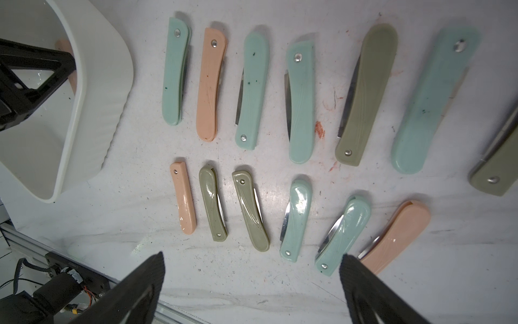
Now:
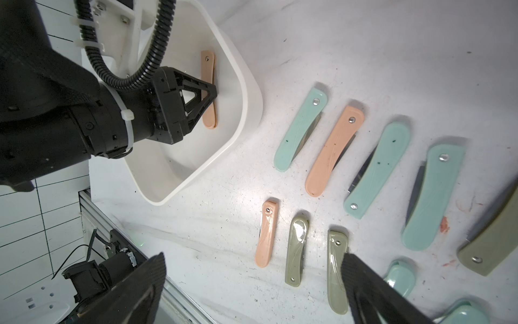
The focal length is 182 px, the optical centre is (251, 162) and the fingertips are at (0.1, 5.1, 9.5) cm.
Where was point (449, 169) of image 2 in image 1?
[305, 68]
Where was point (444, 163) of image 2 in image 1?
[299, 64]
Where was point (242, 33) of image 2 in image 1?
out of view
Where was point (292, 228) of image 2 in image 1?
[201, 183]
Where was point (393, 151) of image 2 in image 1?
[256, 66]
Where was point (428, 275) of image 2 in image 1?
[321, 185]
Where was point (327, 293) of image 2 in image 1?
[249, 236]
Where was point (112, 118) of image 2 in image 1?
out of view
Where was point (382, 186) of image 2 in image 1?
[261, 108]
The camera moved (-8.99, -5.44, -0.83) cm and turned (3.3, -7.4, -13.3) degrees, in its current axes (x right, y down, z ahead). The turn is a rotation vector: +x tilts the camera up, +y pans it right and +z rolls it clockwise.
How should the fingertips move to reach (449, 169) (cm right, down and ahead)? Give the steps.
Same point in image 1: (305, 68)
Lens distortion: small
Without the rotation = (305, 68) rotated by (-3.3, 7.4, 13.3) degrees = (350, 94)
Disparity in x = 350 - 449 = -99 px
Pixels from centre = 350 - 251 = 99 px
Depth = (focal length * move right - pixels from centre * move ahead) / disparity = (182 * (-8.99) - 99 * (-0.83)) / (-99) = (-1636.18 - (-82.17)) / (-99) = -1554.01 / (-99) = 15.7 cm
Right of the camera = (x - centre x) * depth / focal length = (449 - 251) * 15.7 / 182 = 17.1 cm
Down from the camera = (y - centre y) * depth / focal length = (169 - 162) * 15.7 / 182 = 0.6 cm
Offset = (right, down, depth) - fingertips = (17.1, 0.6, 15.7) - (0.1, 5.1, 9.5) = (17.0, -4.5, 6.2) cm
Would the fingertips close on that exact spot? no
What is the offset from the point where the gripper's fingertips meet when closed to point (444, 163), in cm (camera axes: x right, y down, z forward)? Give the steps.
Same point in image 1: (299, 64)
Lens distortion: small
Without the rotation = (299, 64) rotated by (-3.3, 7.4, 13.3) degrees = (344, 89)
Disparity in x = 344 - 444 = -100 px
Pixels from centre = 344 - 251 = 93 px
Depth = (focal length * move right - pixels from centre * move ahead) / disparity = (182 * (-8.99) - 93 * (-0.83)) / (-100) = (-1636.18 - (-77.19)) / (-100) = -1558.99 / (-100) = 15.6 cm
Right of the camera = (x - centre x) * depth / focal length = (444 - 251) * 15.6 / 182 = 16.5 cm
Down from the camera = (y - centre y) * depth / focal length = (163 - 162) * 15.6 / 182 = 0.1 cm
Offset = (right, down, depth) - fingertips = (16.5, 0.1, 15.6) - (0.1, 5.1, 9.5) = (16.4, -5.0, 6.1) cm
Would the fingertips close on that exact spot? no
